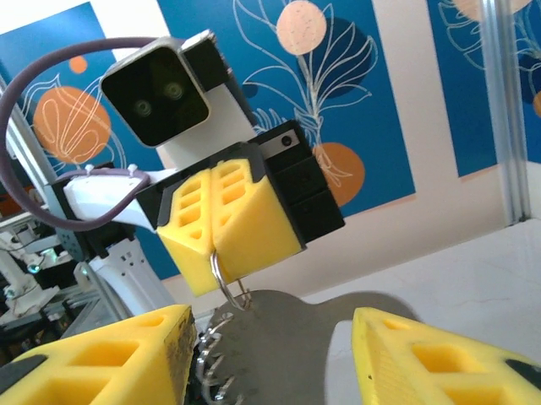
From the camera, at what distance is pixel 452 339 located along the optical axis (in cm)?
7.1

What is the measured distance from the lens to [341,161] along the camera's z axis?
76.5 centimetres

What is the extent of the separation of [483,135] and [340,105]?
0.350m

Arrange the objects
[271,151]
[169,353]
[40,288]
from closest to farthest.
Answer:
[169,353], [271,151], [40,288]

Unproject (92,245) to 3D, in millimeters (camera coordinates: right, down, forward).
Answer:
(-242, 59, 454)

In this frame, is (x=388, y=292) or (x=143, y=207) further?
(x=388, y=292)

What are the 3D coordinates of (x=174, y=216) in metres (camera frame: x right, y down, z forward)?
(-0.039, 0.006, 0.138)

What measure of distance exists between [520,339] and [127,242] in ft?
2.004

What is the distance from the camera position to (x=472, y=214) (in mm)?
826

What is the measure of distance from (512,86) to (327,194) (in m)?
0.761

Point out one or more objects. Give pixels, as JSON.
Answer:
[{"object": "curly silver chain", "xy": [211, 364]}, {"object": "thin metal ring", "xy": [218, 270]}, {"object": "flat grey tag", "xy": [287, 337]}]

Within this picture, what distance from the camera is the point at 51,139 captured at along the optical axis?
0.710 meters

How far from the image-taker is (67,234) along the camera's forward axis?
0.450m

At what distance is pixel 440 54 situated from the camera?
2.335 feet

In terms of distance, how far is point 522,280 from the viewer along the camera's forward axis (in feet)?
1.986

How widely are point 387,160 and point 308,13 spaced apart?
0.362 meters

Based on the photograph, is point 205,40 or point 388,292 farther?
point 388,292

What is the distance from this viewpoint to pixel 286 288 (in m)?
0.846
